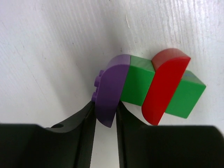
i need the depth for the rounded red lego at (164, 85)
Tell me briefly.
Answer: Looks like 10.4 cm.
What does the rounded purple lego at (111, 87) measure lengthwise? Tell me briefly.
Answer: Estimated 6.2 cm.
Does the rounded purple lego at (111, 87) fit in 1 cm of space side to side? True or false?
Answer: False.
